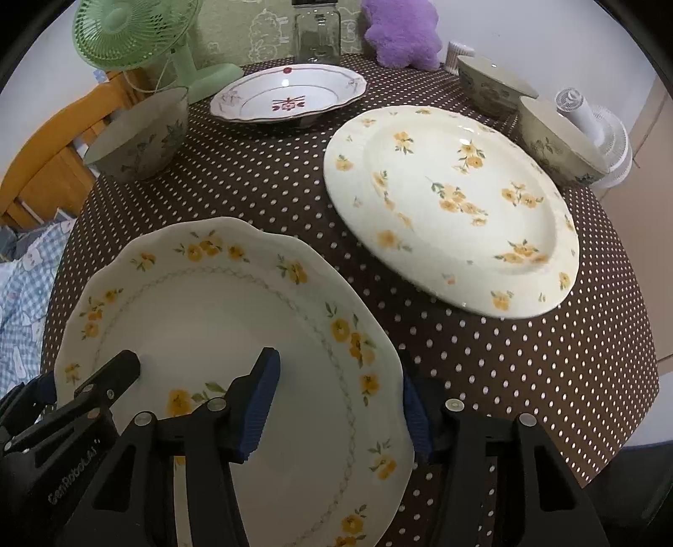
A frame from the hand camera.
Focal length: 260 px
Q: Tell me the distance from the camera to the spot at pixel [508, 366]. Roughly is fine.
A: 130 millimetres
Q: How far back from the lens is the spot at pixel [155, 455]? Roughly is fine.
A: 50 millimetres
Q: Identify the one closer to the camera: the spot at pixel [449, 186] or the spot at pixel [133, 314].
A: The spot at pixel [133, 314]
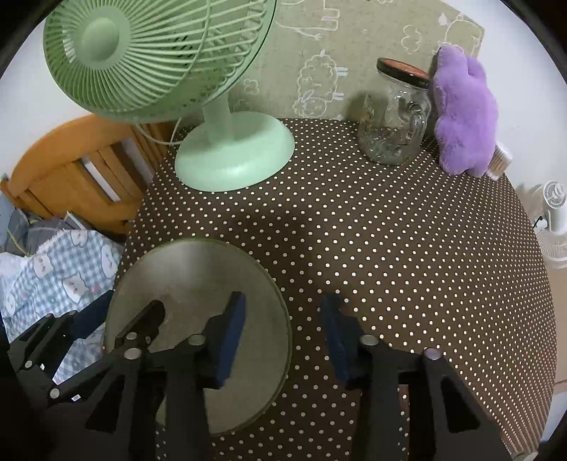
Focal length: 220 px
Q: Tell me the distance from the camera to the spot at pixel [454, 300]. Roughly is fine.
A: 171 millimetres
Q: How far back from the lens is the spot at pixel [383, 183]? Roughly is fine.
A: 247 millimetres
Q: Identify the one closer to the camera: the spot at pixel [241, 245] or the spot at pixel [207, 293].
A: The spot at pixel [207, 293]
